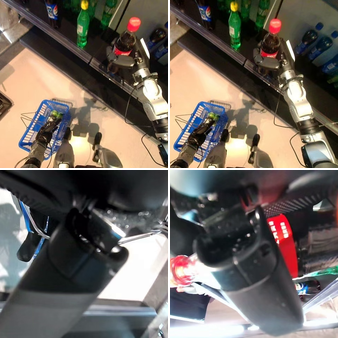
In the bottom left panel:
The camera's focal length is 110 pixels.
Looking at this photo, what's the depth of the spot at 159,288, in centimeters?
About 79.6 centimeters
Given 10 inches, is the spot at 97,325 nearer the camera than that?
No
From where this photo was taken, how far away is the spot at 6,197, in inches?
About 15.9 inches
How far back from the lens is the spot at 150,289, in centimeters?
About 85.1 centimeters
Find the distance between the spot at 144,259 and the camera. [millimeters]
About 728 millimeters
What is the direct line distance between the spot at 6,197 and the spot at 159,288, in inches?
About 42.0 inches
